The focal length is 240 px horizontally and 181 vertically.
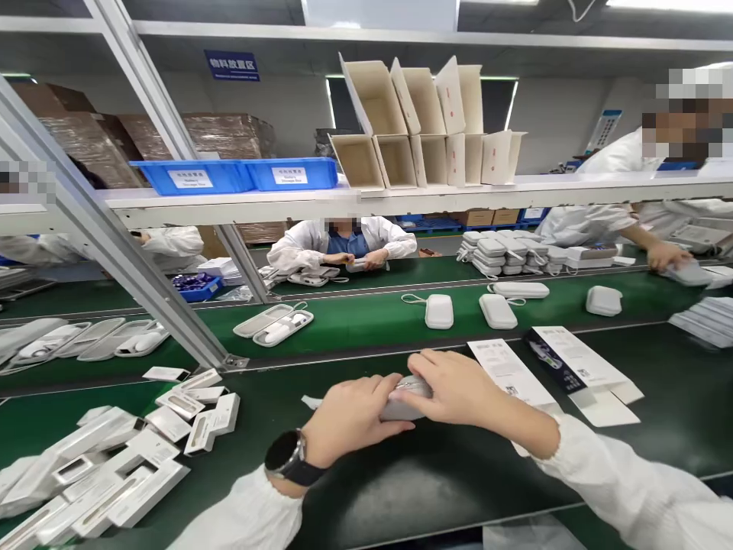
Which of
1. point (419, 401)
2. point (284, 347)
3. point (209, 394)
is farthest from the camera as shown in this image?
point (284, 347)

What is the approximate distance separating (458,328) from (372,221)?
69.4 cm

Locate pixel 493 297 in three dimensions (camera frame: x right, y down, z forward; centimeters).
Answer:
(42.3, 10.0, 75.1)

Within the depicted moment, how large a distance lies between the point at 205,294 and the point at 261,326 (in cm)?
36.4

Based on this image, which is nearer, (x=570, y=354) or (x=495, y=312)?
(x=570, y=354)

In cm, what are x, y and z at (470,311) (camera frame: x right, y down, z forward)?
(34.0, 15.6, 74.4)

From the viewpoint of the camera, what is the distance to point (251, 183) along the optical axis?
403 millimetres

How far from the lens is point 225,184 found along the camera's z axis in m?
0.39

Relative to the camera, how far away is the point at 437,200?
0.40m

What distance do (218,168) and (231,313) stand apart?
663 millimetres

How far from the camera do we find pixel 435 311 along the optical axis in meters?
0.71

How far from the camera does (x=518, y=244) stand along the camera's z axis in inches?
36.01

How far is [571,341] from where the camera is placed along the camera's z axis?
52.2 cm

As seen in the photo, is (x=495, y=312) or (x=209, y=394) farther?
(x=495, y=312)

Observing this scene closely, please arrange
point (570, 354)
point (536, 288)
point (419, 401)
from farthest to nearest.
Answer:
point (536, 288)
point (570, 354)
point (419, 401)

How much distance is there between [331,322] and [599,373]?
0.68m

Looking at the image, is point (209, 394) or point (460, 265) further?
point (460, 265)

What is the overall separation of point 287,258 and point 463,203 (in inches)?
28.80

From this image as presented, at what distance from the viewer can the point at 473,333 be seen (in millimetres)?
649

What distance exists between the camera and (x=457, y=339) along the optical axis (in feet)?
2.06

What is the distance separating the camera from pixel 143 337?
0.74 metres

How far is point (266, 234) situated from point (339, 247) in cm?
228.3

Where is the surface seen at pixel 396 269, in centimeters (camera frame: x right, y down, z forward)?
(16.6, -3.7, 126.0)
